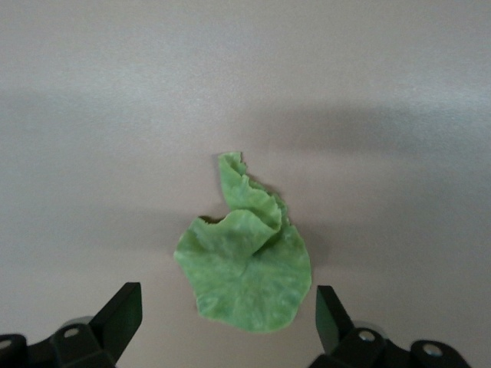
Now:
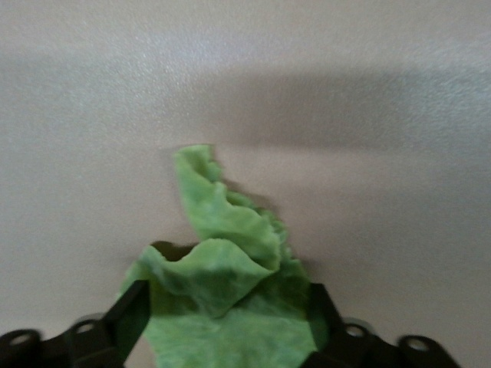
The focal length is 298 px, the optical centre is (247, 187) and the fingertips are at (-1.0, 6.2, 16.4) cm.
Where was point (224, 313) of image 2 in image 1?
[246, 259]
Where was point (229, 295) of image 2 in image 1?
[249, 248]
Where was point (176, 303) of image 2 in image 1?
[213, 256]
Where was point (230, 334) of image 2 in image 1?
[249, 275]
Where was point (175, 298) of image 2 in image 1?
[213, 252]
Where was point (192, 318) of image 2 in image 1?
[224, 266]
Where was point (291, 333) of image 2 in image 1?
[291, 277]
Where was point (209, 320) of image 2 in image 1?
[236, 266]
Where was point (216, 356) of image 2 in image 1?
[239, 295]
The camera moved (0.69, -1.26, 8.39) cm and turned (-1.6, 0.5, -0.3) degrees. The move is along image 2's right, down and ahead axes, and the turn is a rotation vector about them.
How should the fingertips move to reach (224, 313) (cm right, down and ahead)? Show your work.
Same point in image 1: (246, 259)
Lens distortion: small
Corrected for the turn = (246, 259) rotated by (1.6, -0.5, 0.3) degrees = (243, 250)
Disparity in y = 250 − 313 = -63 px
Pixels from centre = 250 − 187 = 63 px
Depth = (focal length × move down − pixels from centre × move ahead) ÷ disparity = (298 × (-1.26) − 63 × 8.39) ÷ (-63) = (-375.48 − 528.57) ÷ (-63) = -904.05 ÷ (-63) = 14.3 cm
Right of the camera = (x − centre x) × depth ÷ focal length = (224 − 247) × 14.3 ÷ 298 = -1.1 cm
Down from the camera = (y − centre y) × depth ÷ focal length = (313 − 187) × 14.3 ÷ 298 = 6.0 cm
From the fingertips = (right, down, depth) − fingertips = (-1.1, 6.0, 14.3) − (-1.0, 6.2, 16.4) = (-0.1, -0.2, -2.1) cm
Would the fingertips close on that exact spot? yes
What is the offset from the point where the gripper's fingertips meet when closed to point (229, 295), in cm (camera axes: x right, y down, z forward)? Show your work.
Same point in image 1: (249, 248)
Lens distortion: small
Corrected for the turn = (249, 248) rotated by (1.6, -0.5, 0.3) degrees = (246, 239)
Disparity in y = 239 − 295 = -56 px
Pixels from centre = 239 − 187 = 52 px
Depth = (focal length × move down − pixels from centre × move ahead) ÷ disparity = (298 × (-1.26) − 52 × 8.39) ÷ (-56) = (-375.48 − 436.28) ÷ (-56) = -811.76 ÷ (-56) = 14.5 cm
Right of the camera = (x − centre x) × depth ÷ focal length = (229 − 247) × 14.5 ÷ 298 = -0.9 cm
Down from the camera = (y − centre y) × depth ÷ focal length = (295 − 187) × 14.5 ÷ 298 = 5.3 cm
From the fingertips = (right, down, depth) − fingertips = (-0.9, 5.3, 14.5) − (-1.0, 6.2, 16.4) = (0.1, -0.9, -1.9) cm
Would the fingertips close on that exact spot? maybe
